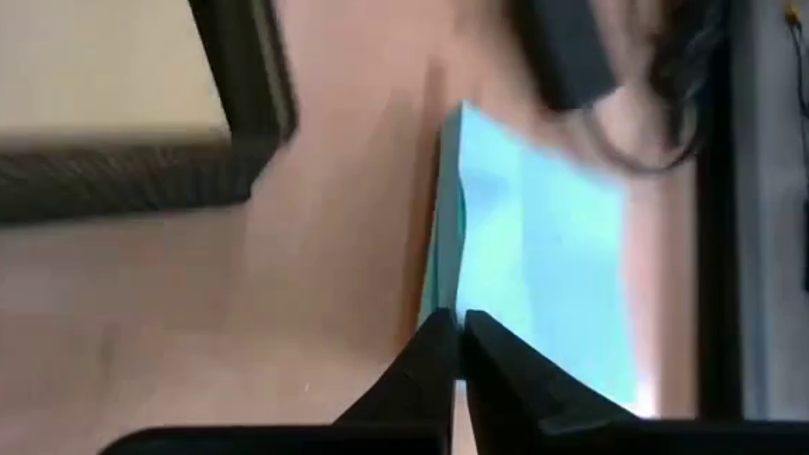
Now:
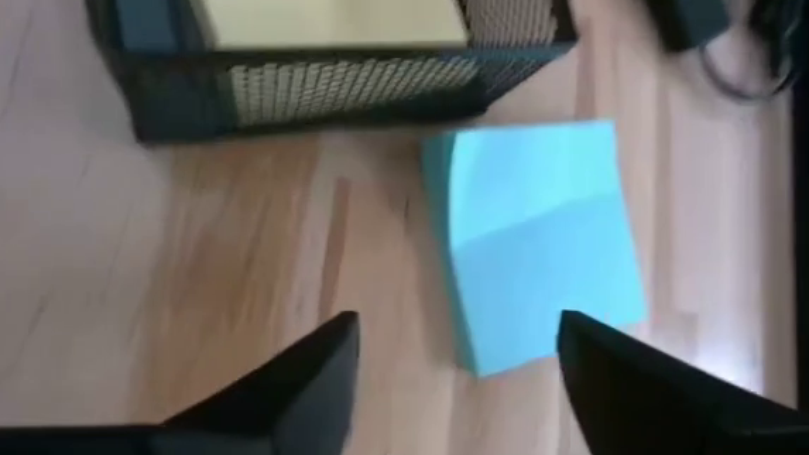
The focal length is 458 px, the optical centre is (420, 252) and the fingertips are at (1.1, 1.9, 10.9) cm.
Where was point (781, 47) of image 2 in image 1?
[681, 110]
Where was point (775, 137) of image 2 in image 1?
[676, 216]
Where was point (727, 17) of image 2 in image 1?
[615, 76]
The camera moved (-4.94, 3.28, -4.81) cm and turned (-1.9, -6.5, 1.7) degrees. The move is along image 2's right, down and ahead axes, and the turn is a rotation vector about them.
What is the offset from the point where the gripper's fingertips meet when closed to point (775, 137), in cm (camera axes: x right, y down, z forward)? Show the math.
In image 1: (676, 216)
Lens distortion: small
Corrected for the turn = (676, 216) rotated by (1.9, 6.5, -1.7) degrees = (749, 188)
Shift in y = 188 - 137 = 51 px
Pixels from centre = 188 - 252 = -64 px
Depth = (focal length * move down - pixels from centre * move ahead) / shift = (458 * 3.28 - (-64) * (-4.81)) / 51 = (1502.24 - 307.84) / 51 = 1194.4 / 51 = 23.4 cm
Right of the camera ≈ 18.5 cm
Down from the camera ≈ -5.9 cm
From the fingertips = (right, down, depth) - fingertips = (18.5, -5.9, 23.4) - (1.1, 1.9, 10.9) = (17.4, -7.8, 12.5) cm
If I closed now, would that point be between the fingertips? no
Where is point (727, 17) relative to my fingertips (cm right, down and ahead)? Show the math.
In image 1: (615, 76)
Lens distortion: small
Corrected for the turn = (615, 76) rotated by (1.9, 6.5, -1.7) degrees = (677, 41)
Shift in x = 677 - 727 = -50 px
Pixels from centre = 677 - 420 = 257 px
Depth = (focal length * move right - pixels from centre * move ahead) / shift = (458 * (-4.94) - 257 * (-4.81)) / (-50) = (-2262.52 - (-1236.17)) / (-50) = -1026.35 / (-50) = 20.5 cm
Right of the camera ≈ 14.0 cm
Down from the camera ≈ -10.7 cm
From the fingertips = (right, down, depth) - fingertips = (14.0, -10.7, 20.5) - (1.1, 1.9, 10.9) = (12.9, -12.6, 9.6) cm
If I closed now, would that point be between the fingertips? no
